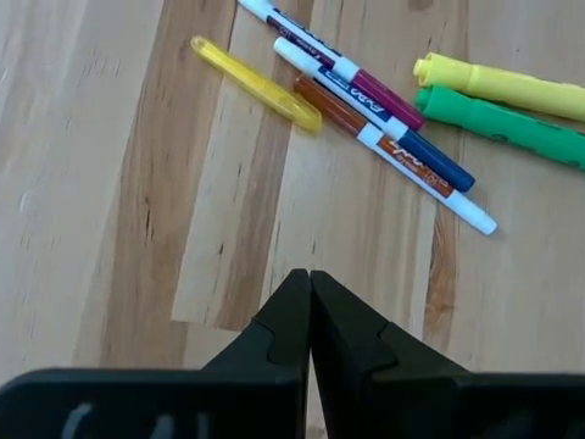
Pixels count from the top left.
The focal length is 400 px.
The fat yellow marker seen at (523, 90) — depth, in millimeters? 225
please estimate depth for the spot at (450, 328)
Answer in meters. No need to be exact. 0.21
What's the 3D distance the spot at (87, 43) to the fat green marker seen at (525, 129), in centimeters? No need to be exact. 25
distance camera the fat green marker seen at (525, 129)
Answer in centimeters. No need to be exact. 22
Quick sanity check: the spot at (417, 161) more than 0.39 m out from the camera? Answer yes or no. No
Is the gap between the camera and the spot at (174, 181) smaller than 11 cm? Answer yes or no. No
